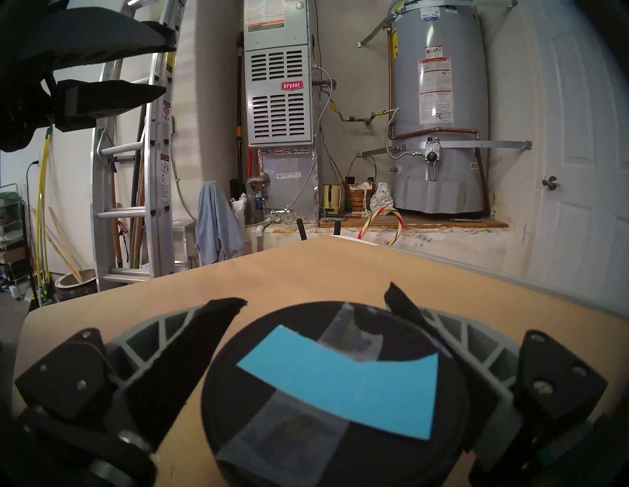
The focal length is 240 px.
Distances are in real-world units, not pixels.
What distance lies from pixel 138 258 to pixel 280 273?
1487mm

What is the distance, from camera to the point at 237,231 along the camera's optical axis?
115.7cm

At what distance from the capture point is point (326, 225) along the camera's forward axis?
1365mm

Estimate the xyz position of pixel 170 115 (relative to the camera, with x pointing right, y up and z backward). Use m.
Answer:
(-0.670, 0.584, -1.049)

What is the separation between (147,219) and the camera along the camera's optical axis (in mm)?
974

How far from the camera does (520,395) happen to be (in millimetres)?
45

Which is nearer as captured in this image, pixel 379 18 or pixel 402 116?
pixel 402 116

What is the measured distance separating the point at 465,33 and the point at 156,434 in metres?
1.929

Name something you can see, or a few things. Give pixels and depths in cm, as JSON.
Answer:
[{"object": "light-blue tape strip", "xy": [340, 377], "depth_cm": 6.3}]

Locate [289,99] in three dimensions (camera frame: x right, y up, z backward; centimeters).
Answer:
(-10.9, 72.9, -120.7)

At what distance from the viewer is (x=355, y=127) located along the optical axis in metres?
1.871

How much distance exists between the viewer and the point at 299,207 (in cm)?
151.6

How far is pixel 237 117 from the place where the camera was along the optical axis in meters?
1.686

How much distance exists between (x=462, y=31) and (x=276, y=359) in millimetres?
1878

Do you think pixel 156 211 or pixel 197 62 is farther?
pixel 197 62

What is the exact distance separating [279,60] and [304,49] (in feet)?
0.465

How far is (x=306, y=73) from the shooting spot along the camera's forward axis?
1166mm

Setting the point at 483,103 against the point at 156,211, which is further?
the point at 483,103
